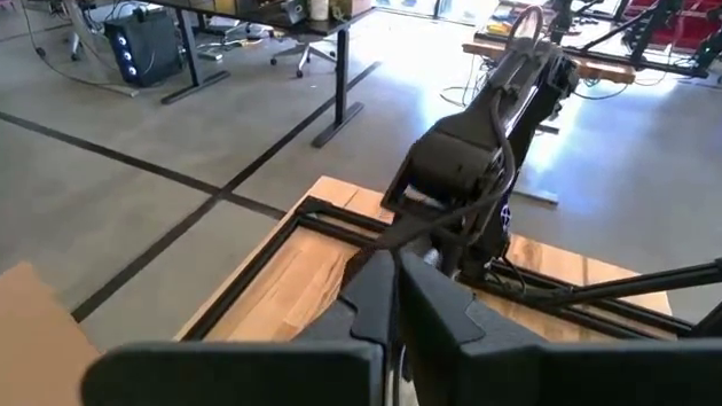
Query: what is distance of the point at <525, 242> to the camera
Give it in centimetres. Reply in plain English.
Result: Seen from the camera, the point at <525, 242> lies at a depth of 78.1 centimetres.
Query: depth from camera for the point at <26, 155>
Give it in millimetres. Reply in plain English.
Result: From the lens, the point at <26, 155> is about 2337 millimetres away.
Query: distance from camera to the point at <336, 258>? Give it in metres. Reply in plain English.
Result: In camera coordinates, the point at <336, 258> has a depth of 0.731 metres.
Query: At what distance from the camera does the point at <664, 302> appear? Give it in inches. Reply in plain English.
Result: Measured from the camera, the point at <664, 302> is 26.2 inches away.
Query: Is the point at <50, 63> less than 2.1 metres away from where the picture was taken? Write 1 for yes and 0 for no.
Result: 0
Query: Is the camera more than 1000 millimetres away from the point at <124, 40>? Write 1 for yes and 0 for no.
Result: 1
